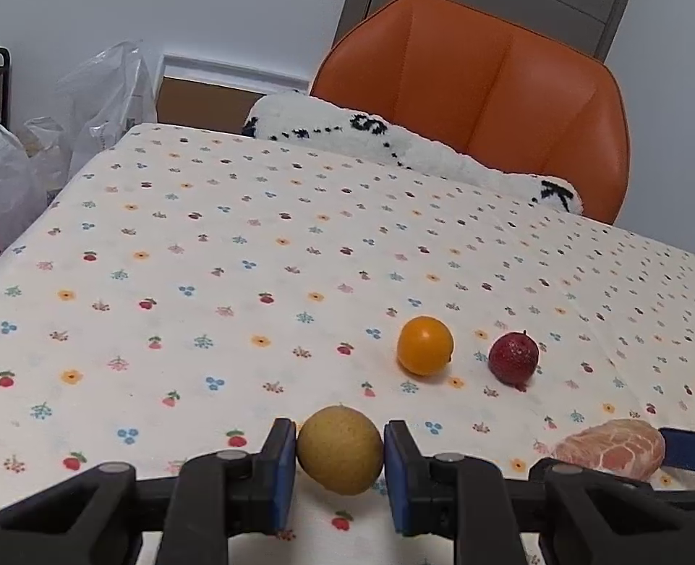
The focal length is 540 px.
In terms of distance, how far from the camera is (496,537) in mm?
73

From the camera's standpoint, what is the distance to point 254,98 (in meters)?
1.501

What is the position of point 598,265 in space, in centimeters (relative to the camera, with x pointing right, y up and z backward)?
(21.0, 1.6, -41.7)

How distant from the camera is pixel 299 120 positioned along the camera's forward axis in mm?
701

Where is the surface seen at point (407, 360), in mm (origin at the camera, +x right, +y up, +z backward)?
(26, -34, -230)

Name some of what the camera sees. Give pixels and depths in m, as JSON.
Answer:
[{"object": "yellow-brown round fruit", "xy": [340, 450], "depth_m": 0.146}]

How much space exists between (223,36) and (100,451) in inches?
60.77

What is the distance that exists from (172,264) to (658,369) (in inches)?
11.68

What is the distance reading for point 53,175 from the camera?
1.303m

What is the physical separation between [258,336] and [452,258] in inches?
6.29

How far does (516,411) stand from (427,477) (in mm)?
138

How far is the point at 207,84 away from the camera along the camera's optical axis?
1.455 meters

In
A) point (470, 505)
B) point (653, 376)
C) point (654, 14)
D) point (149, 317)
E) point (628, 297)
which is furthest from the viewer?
point (654, 14)

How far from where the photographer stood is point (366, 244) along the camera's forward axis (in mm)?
326

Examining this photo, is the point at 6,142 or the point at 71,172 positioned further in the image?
the point at 71,172

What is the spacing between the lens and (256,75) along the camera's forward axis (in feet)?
4.982

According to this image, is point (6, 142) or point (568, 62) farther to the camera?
point (6, 142)

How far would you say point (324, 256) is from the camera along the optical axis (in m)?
0.301
